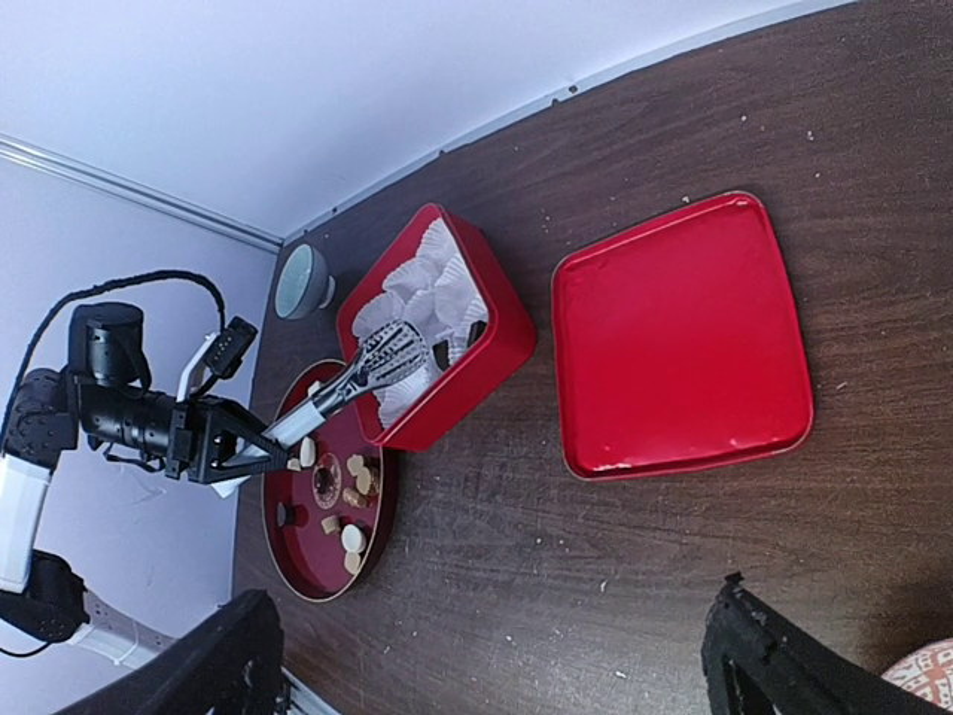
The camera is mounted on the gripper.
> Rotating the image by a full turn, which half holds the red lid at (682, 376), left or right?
right
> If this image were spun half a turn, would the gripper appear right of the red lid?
yes
